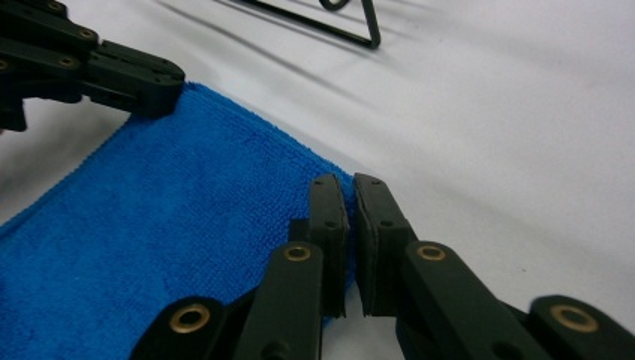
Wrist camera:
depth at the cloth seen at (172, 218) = 5.1in.
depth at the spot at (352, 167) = 5.1in.
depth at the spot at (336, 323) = 4.2in.
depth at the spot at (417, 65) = 5.6in.
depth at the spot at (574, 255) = 3.7in.
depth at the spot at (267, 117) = 6.2in.
